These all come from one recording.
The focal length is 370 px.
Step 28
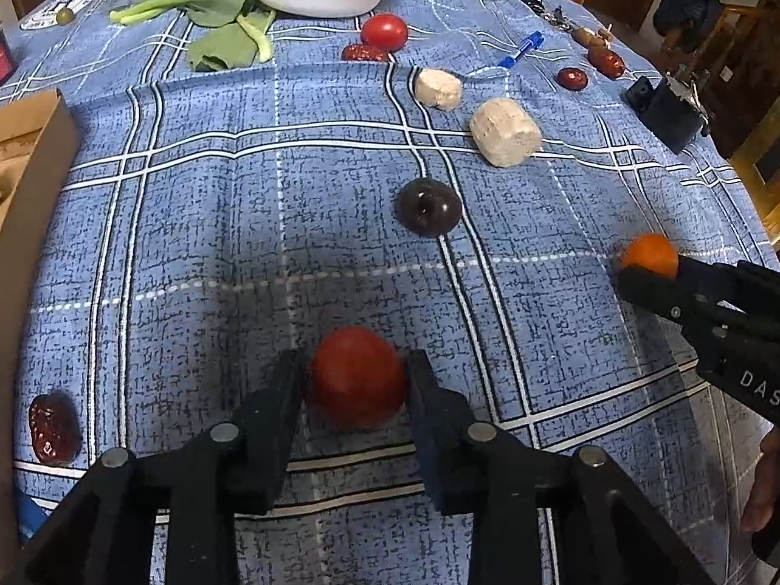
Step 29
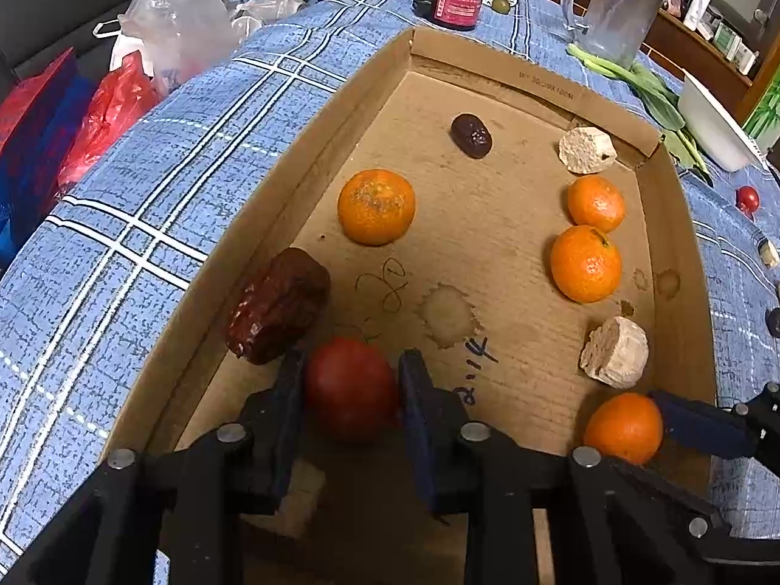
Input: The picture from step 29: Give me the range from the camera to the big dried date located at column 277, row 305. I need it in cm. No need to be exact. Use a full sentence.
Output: The big dried date located at column 277, row 305 sits 12 cm from the camera.
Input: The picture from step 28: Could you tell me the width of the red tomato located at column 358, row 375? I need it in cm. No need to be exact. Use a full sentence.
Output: Measured across, the red tomato located at column 358, row 375 comes to 3 cm.
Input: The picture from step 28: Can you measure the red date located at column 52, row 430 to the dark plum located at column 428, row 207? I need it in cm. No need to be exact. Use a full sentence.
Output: Measured in 3D, the distance from the red date located at column 52, row 430 to the dark plum located at column 428, row 207 is 17 cm.
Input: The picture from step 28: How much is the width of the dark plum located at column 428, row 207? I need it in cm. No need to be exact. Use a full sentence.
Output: The estimated width of the dark plum located at column 428, row 207 is 3 cm.
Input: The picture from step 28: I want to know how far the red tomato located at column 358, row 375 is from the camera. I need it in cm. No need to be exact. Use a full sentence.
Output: Relative to the camera, the red tomato located at column 358, row 375 sits at a depth of 10 cm.
